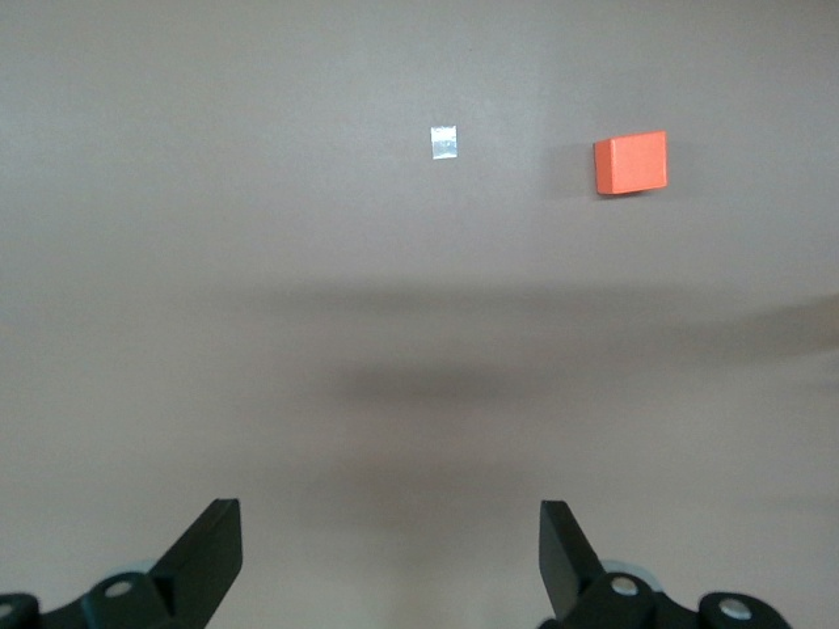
Question: Would the left-right distance between the orange cube at <631, 163> and the small white tag at <443, 136> start shrinking if the orange cube at <631, 163> rolled toward the right of the picture? Return JSON.
Answer: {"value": "no"}

Question: After turning the printed photo 360 degrees, which side of the small white tag at <443, 136> is the orange cube at <631, 163> on, right or left? Return JSON.
Answer: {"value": "right"}

